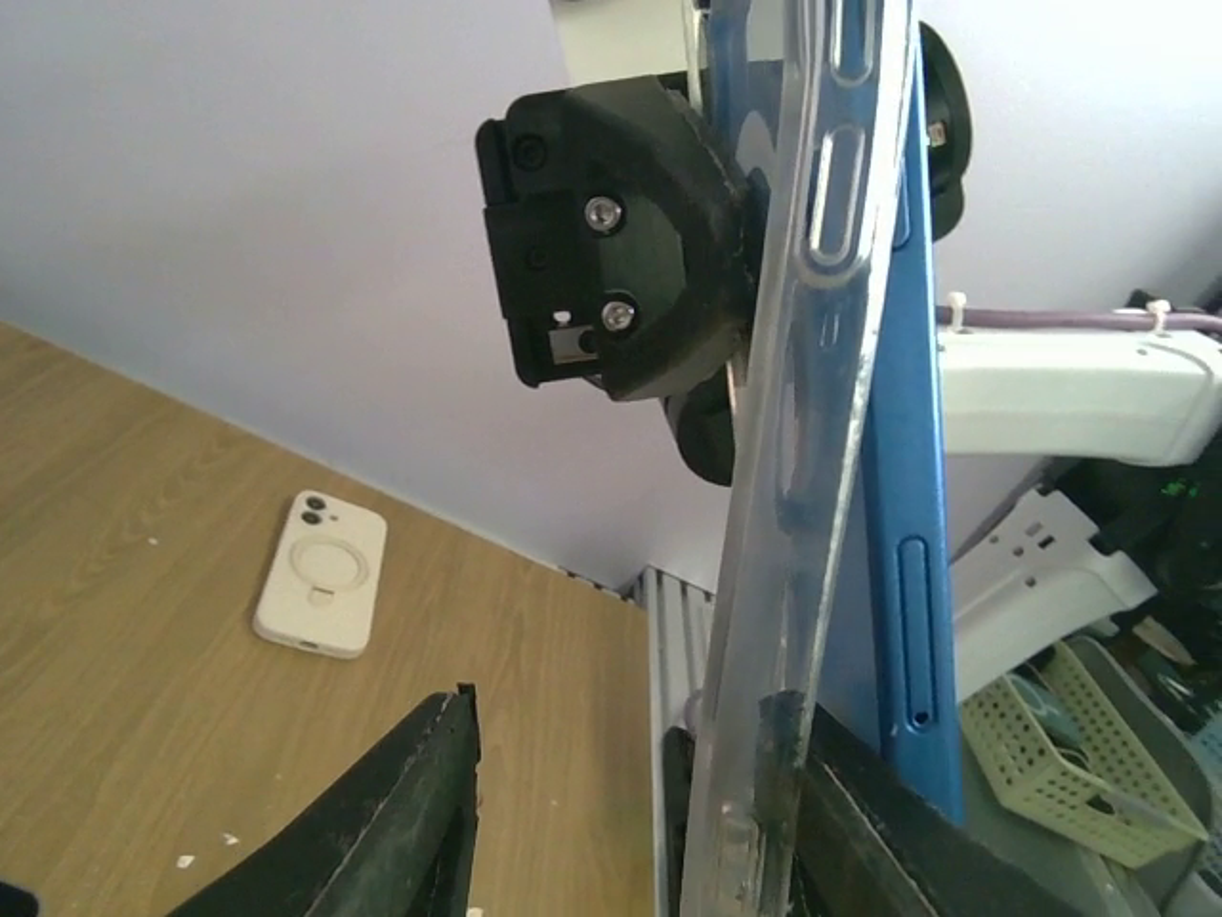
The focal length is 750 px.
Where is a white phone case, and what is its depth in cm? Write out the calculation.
Location: (319, 591)
Edge pixels: (273, 559), (374, 593)
Size in pixels = √((374 - 273)² + (593 - 559)²) = 107 px
Physical size ≈ 7.5 cm
Distance from the camera = focal length · physical size / size in pixels = 750 · 7.5 / 107 = 52.6 cm
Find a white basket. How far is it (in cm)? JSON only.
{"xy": [1037, 784], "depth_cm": 71.5}
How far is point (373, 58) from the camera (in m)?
0.56
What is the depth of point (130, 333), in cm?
66.2
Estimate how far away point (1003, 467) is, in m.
0.71
